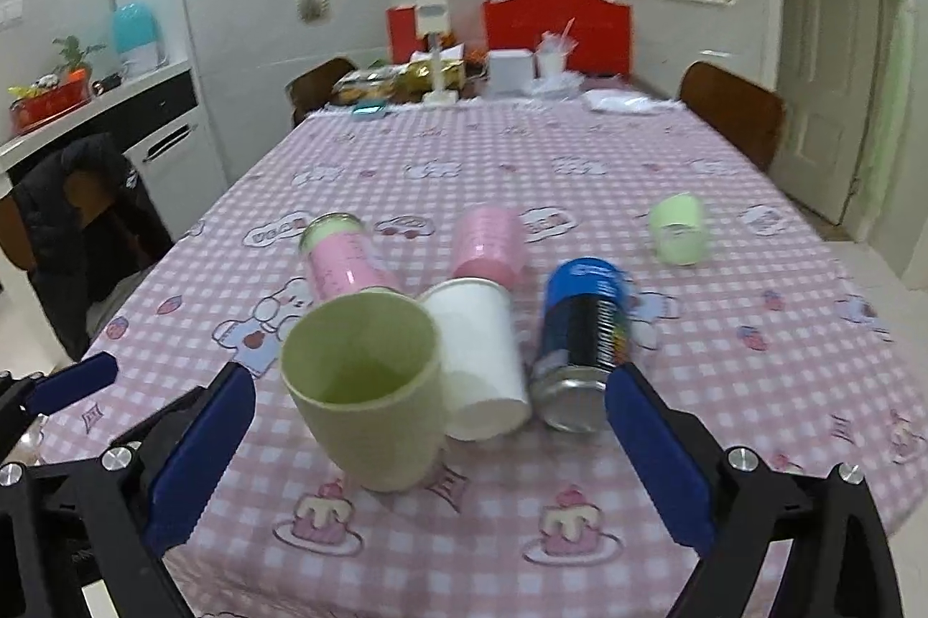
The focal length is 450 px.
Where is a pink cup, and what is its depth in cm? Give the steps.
Position in the image: (491, 234)
Edges: (454, 237), (524, 252)
Span in the image = sqrt((524 - 454)^2 + (252 - 237)^2) = 72 px
True span ≈ 6.2 cm
Distance = focal length * true span / span in the image = 450 * 6.2 / 72 = 38.8 cm
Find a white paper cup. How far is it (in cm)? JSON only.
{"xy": [483, 380], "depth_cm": 24.4}
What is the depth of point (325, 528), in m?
0.22
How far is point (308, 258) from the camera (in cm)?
36.7
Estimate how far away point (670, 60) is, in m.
1.24
